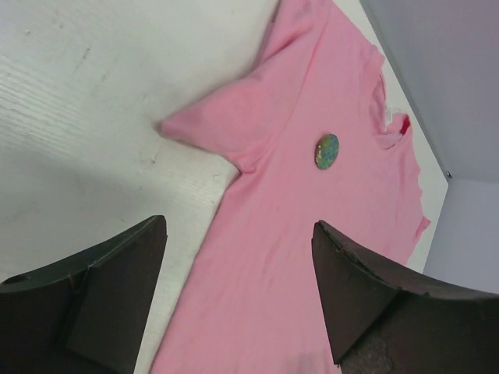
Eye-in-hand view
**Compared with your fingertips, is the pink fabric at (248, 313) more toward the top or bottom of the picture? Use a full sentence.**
The pink fabric at (248, 313) is closer to the bottom edge than the fingertips.

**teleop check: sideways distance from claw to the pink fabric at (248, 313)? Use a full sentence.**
Compared with the fingertips, the pink fabric sits off to the side by 0.2 in to the right.

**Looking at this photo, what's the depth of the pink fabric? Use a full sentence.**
In this image, the depth of the pink fabric is roughly 12.7 in.

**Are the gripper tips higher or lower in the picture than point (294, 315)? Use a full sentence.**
In the picture, the gripper tips appear higher than point (294, 315).

